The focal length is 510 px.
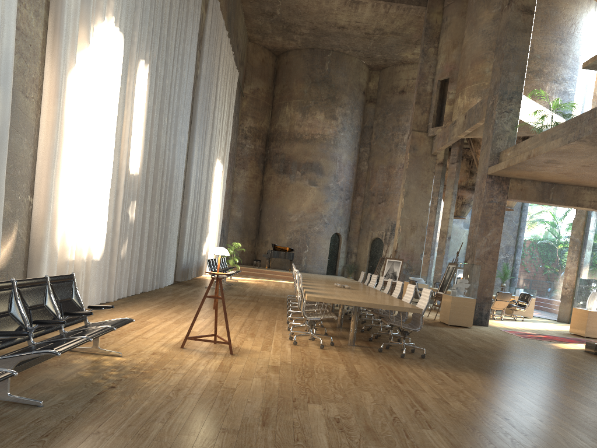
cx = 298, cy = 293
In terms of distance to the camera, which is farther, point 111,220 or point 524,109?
point 524,109

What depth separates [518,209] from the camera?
64.2 feet

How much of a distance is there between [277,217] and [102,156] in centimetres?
1898

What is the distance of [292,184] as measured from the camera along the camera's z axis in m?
26.3

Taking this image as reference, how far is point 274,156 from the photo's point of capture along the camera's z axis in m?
27.0

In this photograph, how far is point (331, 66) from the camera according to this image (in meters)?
25.8

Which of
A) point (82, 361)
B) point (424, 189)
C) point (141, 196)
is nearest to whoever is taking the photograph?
point (82, 361)

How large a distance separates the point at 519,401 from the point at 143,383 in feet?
13.0

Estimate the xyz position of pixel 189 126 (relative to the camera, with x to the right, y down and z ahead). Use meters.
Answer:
(-3.09, -4.73, 14.56)

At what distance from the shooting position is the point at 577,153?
9889 millimetres

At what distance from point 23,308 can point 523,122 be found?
14.1 m

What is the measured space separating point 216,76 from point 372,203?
12.7 metres

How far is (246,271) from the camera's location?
78.9 ft

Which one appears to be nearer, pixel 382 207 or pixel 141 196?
pixel 141 196

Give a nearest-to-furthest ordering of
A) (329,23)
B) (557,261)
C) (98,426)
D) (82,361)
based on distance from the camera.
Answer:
(98,426)
(82,361)
(329,23)
(557,261)

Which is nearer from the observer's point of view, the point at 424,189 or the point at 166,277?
the point at 166,277

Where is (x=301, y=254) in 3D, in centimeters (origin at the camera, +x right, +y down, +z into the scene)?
(14, -200, 2647)

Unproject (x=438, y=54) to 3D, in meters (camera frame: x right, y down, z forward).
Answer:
(5.33, -9.11, 19.55)

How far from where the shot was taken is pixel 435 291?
17210 millimetres

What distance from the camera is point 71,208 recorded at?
22.6 feet

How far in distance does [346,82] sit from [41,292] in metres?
24.4

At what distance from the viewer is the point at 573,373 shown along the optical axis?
25.7ft

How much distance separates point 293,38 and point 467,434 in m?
24.6
